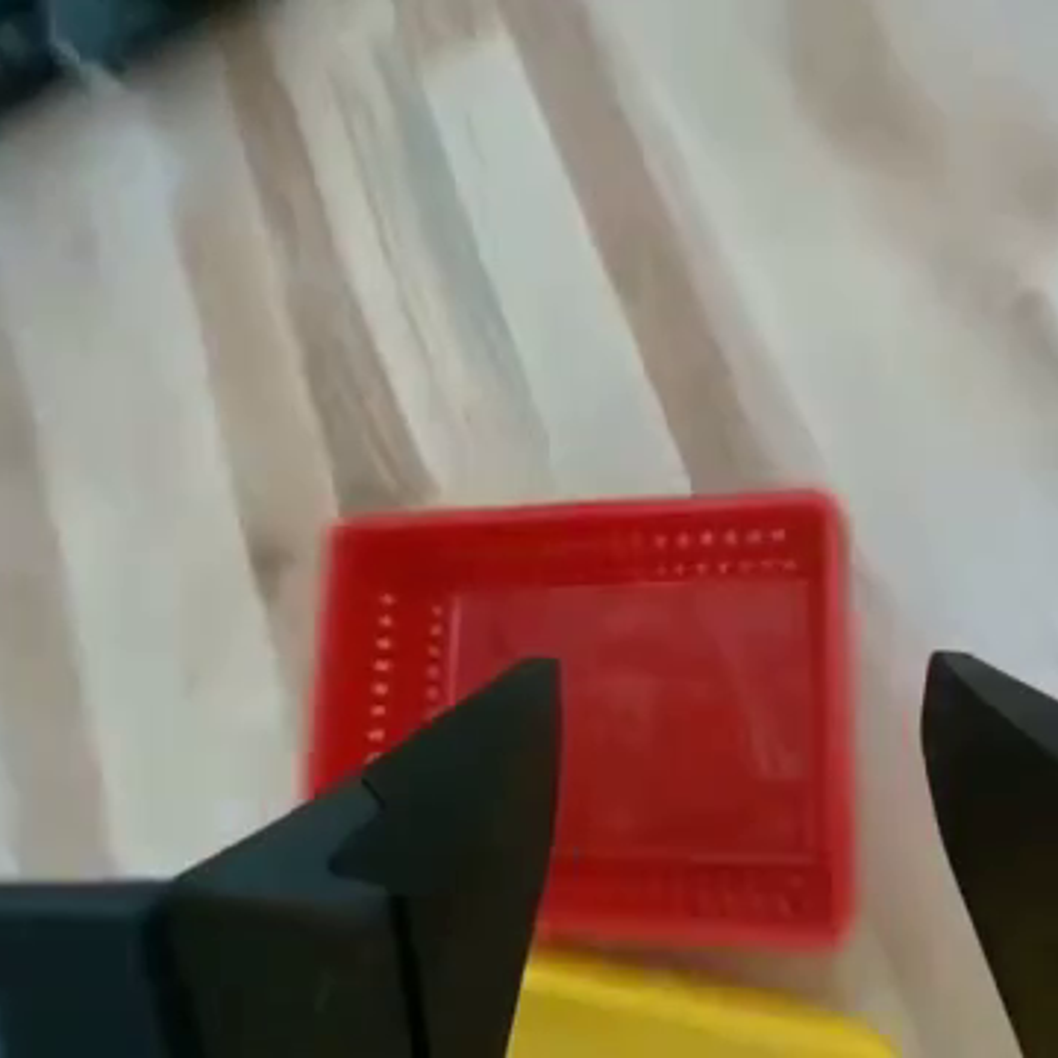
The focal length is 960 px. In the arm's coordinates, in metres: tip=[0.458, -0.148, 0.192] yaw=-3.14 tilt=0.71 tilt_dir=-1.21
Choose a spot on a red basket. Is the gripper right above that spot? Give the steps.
Red basket: pixel (680, 592)
Going straight down, the gripper lands at: (859, 776)
Gap right in the picture ≈ -0.050 m
Gap up in the picture ≈ 0.056 m
Picture right, in the arm's axes = (cos(yaw), sin(yaw)) = (cos(-3.14), sin(-3.14)) = (-1.000, -0.002)
Picture up, in the arm's axes = (-sin(yaw), cos(yaw)) = (0.002, -1.000)
Move = gap right × picture right + gap up × picture up = -0.050 × (-1.000, -0.002) + 0.056 × (0.002, -1.000) = (0.050, -0.056) m
Goal = tip + move = (0.458, -0.148) + (0.050, -0.056) = (0.508, -0.204) m
Length of the move = √(0.050² + (-0.056)²) = 0.075 m
Lined up (within 0.02 m)? 0.075 ≥ 0.02, so no
